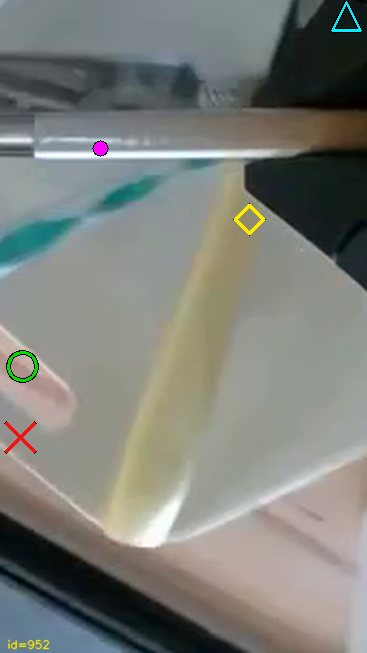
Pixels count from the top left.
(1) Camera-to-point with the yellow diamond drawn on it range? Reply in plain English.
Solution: Looking through the camera, the point with the yellow diamond drawn on it is about 7.2 in away.
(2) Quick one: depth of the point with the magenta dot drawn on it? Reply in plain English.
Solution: In this image, the depth of the point with the magenta dot drawn on it is roughly 3.3 in.
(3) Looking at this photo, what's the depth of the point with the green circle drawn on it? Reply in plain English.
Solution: The point with the green circle drawn on it sits 8.9 in from the camera.
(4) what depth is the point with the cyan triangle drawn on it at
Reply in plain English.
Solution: The point with the cyan triangle drawn on it has a depth from the camera of 2.7 in.
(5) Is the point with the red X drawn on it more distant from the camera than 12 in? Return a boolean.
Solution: False
